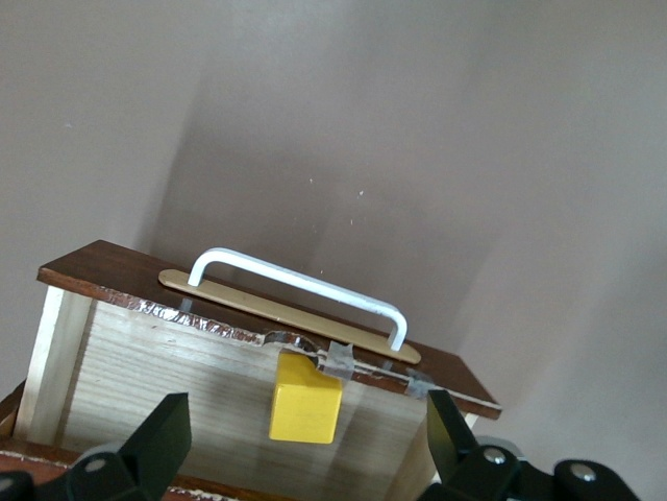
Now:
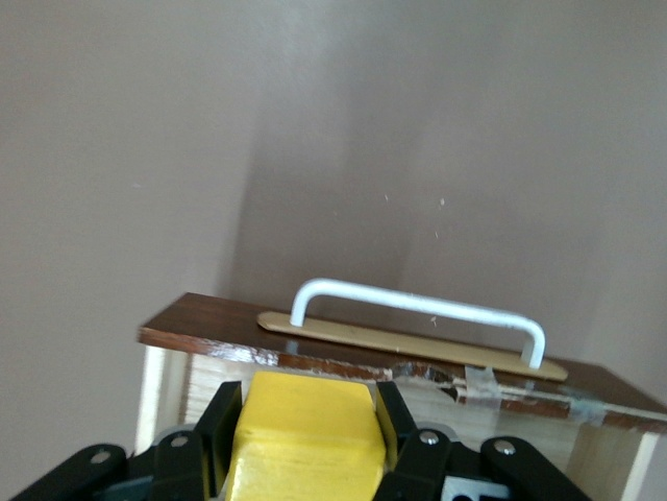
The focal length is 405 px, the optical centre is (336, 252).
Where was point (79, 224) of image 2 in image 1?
[3, 153]
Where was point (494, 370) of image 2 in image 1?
[356, 347]
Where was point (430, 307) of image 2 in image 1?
[313, 286]
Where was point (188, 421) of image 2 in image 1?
[87, 356]
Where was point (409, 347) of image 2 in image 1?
[289, 318]
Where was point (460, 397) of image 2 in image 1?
[320, 365]
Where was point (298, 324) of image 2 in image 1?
[194, 284]
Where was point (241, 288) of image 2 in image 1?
[162, 241]
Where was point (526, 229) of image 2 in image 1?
[432, 230]
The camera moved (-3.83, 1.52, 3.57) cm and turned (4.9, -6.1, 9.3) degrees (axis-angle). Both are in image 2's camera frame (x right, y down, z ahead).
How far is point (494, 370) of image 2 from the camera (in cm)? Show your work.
In image 1: (356, 347)
Lens distortion: small
Corrected for the turn = (356, 347) rotated by (-4.9, 6.1, -9.3) degrees = (419, 378)
Parallax in x = 419 - 494 = -75 px
Pixels from centre = 419 - 336 = 83 px
Depth = (focal length * move right - pixels from centre * move ahead) / parallax = (405 * (-3.83) - 83 * 3.57) / (-75) = (-1551.15 - 296.31) / (-75) = -1847.46 / (-75) = 24.6 cm
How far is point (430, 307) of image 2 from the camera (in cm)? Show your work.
In image 1: (313, 286)
Lens distortion: small
Corrected for the turn = (313, 286) rotated by (-4.9, 6.1, -9.3) degrees = (365, 321)
Parallax in x = 365 - 430 = -65 px
Pixels from centre = 365 - 336 = 29 px
Depth = (focal length * move right - pixels from centre * move ahead) / parallax = (405 * (-3.83) - 29 * 3.57) / (-65) = (-1551.15 - 103.53) / (-65) = -1654.68 / (-65) = 25.5 cm
